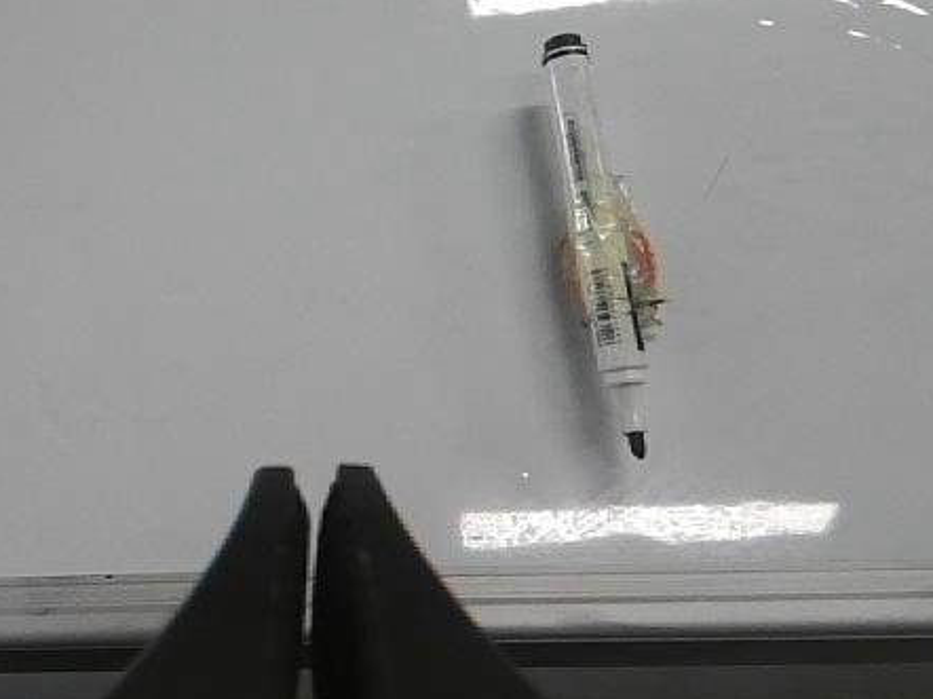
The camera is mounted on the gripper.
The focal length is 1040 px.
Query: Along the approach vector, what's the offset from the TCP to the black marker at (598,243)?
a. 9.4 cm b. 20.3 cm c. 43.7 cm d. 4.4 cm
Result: b.
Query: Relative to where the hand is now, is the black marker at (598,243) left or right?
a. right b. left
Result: a.
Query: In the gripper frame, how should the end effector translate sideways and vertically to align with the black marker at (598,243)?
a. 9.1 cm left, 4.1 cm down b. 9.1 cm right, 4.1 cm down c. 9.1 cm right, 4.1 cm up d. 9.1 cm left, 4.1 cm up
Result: b.
